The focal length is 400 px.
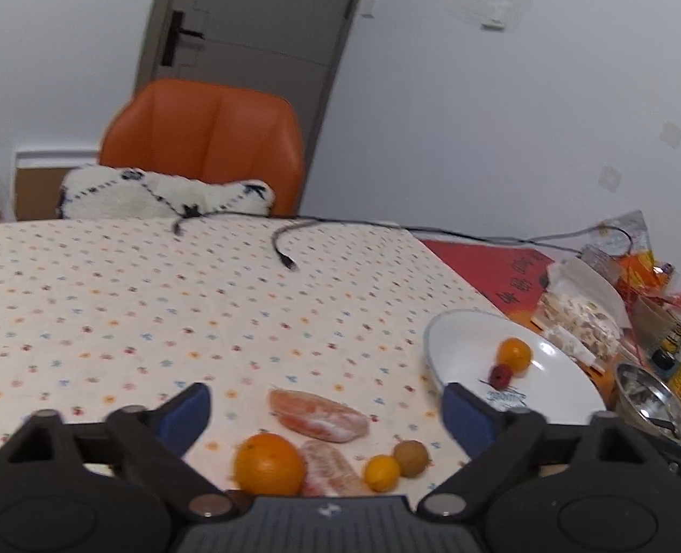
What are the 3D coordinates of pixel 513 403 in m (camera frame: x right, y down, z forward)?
(0.169, 0.121, 0.348)

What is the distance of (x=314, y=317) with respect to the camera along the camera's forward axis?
39.3 centimetres

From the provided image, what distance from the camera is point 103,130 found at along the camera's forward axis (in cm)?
133.8

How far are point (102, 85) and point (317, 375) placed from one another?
154.0cm

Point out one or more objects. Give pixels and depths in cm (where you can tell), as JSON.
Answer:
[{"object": "black cable", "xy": [286, 260]}, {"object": "white cushion", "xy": [159, 195], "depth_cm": 76.3}, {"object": "red mat", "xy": [482, 263], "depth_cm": 70.0}, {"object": "dotted tablecloth", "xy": [89, 311], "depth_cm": 30.0}]

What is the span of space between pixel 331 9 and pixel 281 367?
69.53 inches

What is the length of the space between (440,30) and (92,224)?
1.282 metres

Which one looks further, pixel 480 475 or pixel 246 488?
pixel 246 488

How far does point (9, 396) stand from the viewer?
19.5cm

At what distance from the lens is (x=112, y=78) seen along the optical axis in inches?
49.13

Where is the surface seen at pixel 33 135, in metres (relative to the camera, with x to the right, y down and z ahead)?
(-1.208, -0.578, 1.169)

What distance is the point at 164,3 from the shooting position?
1176 millimetres

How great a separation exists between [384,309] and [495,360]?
136 mm

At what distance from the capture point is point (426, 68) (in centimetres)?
125.6

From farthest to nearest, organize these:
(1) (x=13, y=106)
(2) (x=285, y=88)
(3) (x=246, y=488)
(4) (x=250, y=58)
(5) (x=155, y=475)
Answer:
(2) (x=285, y=88)
(4) (x=250, y=58)
(1) (x=13, y=106)
(3) (x=246, y=488)
(5) (x=155, y=475)

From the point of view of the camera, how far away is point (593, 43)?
753mm

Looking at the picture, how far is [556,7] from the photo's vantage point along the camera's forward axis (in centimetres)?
81.6

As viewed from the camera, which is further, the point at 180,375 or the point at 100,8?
the point at 100,8
